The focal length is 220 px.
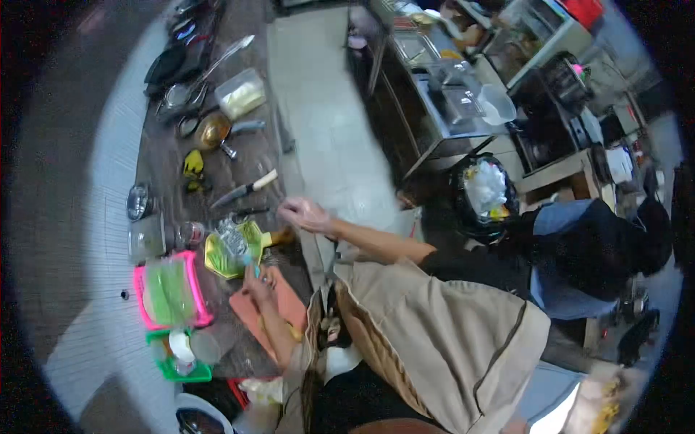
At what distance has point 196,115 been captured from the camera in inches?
28.31

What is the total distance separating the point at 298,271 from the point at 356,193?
89.1cm

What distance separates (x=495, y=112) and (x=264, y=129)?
1.118 meters

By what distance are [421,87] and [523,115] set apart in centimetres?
144.2

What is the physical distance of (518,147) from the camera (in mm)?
1688

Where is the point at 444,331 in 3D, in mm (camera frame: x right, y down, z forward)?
(81, 98, 162)

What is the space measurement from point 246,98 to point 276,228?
558 millimetres

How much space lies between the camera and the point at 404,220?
1594mm

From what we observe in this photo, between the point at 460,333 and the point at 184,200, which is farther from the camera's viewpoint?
the point at 184,200

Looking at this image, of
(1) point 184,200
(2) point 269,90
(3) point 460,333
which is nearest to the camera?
(3) point 460,333

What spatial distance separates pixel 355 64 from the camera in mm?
1699

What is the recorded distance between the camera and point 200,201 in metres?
0.697

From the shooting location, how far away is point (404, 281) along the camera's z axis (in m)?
0.253

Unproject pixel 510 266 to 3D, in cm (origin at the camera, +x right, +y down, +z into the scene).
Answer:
(111.8, 33.7, 123.6)

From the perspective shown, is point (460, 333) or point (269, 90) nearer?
point (460, 333)

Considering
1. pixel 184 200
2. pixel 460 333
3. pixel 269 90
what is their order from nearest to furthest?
1. pixel 460 333
2. pixel 184 200
3. pixel 269 90

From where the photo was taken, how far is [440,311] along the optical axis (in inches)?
7.12

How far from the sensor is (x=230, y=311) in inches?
25.68

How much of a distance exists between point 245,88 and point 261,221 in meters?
0.584

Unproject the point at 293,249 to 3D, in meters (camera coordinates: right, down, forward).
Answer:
(-0.175, 0.095, 0.669)

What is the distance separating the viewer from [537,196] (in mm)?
1661

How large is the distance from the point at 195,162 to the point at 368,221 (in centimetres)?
106.4
